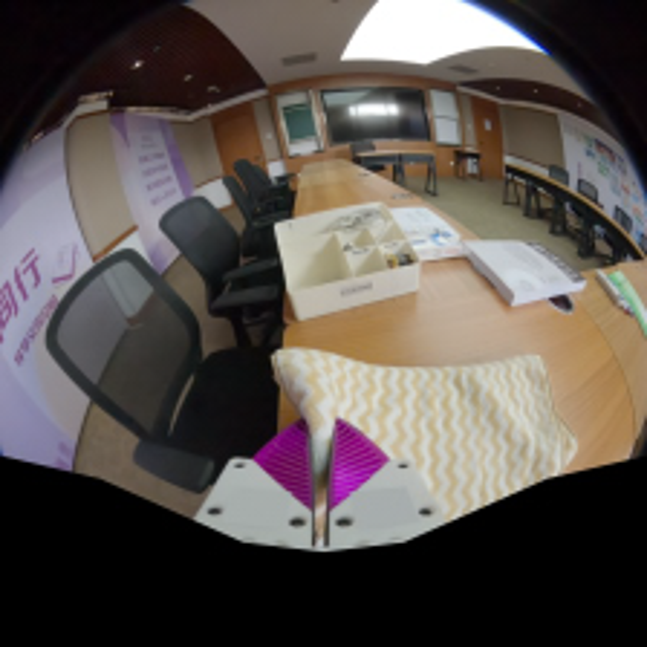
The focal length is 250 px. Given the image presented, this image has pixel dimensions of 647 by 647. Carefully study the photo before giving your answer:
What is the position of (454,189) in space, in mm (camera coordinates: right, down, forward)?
(2419, -2460, 3720)

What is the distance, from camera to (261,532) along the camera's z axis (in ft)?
0.18

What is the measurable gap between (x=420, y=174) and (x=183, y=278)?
5068mm

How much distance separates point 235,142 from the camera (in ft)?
12.98

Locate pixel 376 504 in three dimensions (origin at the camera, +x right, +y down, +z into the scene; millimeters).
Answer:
(19, 63, 70)

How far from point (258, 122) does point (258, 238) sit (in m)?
4.28

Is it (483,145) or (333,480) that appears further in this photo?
(483,145)

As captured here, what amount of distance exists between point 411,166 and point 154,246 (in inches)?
198.55

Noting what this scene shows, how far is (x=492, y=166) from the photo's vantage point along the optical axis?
4.46 m

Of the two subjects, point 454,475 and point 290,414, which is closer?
point 454,475

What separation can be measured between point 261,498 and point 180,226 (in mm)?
1134

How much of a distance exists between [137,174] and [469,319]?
3.46m

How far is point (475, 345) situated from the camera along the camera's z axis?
11.77 inches

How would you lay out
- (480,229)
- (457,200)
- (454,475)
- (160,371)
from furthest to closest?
(457,200) > (480,229) > (160,371) > (454,475)

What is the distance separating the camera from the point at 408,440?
20.5cm

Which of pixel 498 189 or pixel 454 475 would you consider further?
pixel 498 189

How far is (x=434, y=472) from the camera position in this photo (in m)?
0.17

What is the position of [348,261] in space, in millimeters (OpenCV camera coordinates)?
(38, -97, 392)

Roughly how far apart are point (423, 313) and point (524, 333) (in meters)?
0.17

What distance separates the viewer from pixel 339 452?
0.350ft

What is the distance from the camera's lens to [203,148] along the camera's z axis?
12.448 ft

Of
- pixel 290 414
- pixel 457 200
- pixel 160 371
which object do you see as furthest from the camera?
pixel 457 200

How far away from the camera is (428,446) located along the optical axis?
0.646ft
